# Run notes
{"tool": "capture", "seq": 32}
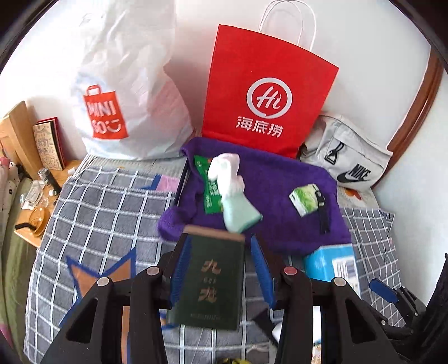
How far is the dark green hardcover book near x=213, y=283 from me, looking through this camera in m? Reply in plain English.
The distance from the camera to the dark green hardcover book near x=213, y=283 is 0.168 meters.
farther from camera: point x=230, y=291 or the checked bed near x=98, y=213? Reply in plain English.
Looking at point x=230, y=291 and the checked bed near x=98, y=213, the one further back is the checked bed near x=98, y=213.
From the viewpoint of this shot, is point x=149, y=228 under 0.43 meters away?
Yes
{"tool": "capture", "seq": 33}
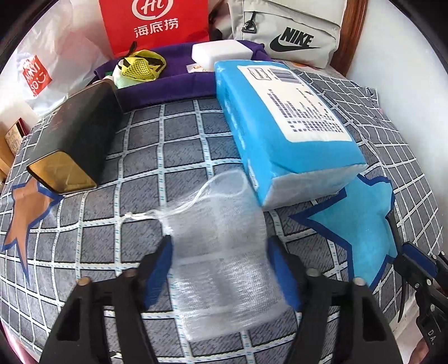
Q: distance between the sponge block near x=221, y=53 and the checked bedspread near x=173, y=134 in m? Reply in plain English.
The estimated distance from the checked bedspread near x=173, y=134 to the sponge block near x=221, y=53 is 0.143 meters.
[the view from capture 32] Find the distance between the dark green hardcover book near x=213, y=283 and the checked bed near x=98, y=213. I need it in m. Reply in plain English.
The dark green hardcover book near x=213, y=283 and the checked bed near x=98, y=213 sit about 0.226 meters from each other.
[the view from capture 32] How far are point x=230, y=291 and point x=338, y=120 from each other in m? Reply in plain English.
Point x=230, y=291 and point x=338, y=120 are 0.401 meters apart.
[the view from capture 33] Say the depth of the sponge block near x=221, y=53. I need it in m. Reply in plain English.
The sponge block near x=221, y=53 has a depth from the camera of 0.179 meters.
